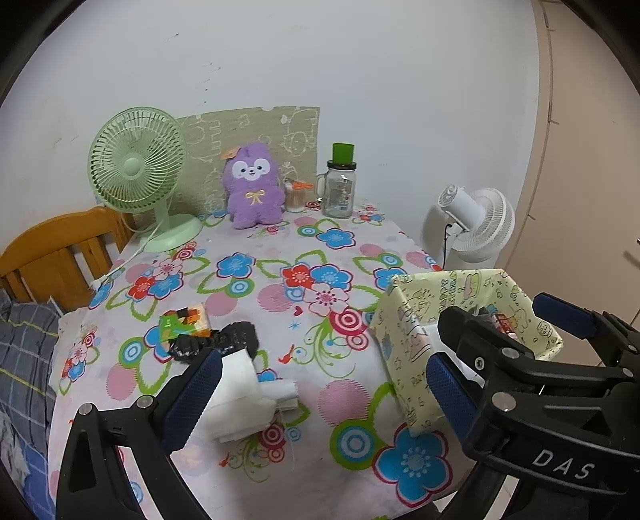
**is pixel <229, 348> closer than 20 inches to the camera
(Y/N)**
Y

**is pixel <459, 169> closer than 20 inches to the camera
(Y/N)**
N

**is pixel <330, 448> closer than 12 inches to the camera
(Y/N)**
Y

